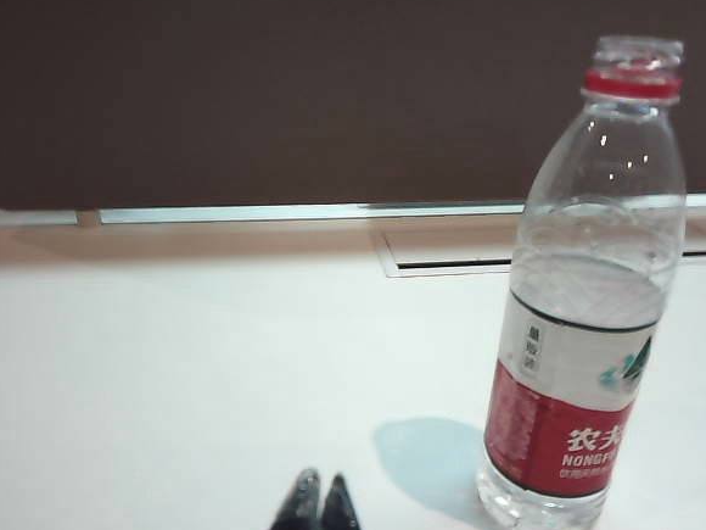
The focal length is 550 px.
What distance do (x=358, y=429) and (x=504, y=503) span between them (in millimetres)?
107

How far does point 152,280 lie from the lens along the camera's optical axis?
1.698ft

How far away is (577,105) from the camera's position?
2.035ft

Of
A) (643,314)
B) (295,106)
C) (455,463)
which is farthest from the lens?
(295,106)

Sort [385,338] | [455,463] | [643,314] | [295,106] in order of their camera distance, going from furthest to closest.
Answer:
[295,106]
[385,338]
[455,463]
[643,314]

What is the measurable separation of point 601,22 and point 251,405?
1.710 feet

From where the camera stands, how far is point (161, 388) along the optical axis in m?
0.379

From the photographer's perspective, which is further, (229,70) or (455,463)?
(229,70)

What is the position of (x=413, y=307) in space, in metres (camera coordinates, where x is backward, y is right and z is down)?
(-0.478, 0.053, 0.037)

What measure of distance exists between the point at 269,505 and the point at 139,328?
0.698 ft

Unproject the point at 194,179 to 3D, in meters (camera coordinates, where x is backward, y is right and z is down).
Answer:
(-0.617, -0.174, -0.093)

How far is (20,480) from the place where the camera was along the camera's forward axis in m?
0.306

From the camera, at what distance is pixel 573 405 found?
22.6 centimetres

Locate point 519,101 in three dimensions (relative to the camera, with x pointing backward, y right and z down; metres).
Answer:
(-0.611, 0.184, -0.181)

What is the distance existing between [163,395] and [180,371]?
0.027 meters

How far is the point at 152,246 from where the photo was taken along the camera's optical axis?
0.585m

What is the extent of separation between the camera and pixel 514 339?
23.5cm

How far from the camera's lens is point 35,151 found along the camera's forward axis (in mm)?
585

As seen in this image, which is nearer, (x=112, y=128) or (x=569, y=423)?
(x=569, y=423)

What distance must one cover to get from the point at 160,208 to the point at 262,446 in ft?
1.265

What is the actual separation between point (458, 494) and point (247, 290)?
27.4 cm

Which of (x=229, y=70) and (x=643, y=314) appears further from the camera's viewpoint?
(x=229, y=70)

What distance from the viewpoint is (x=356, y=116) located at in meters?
0.600
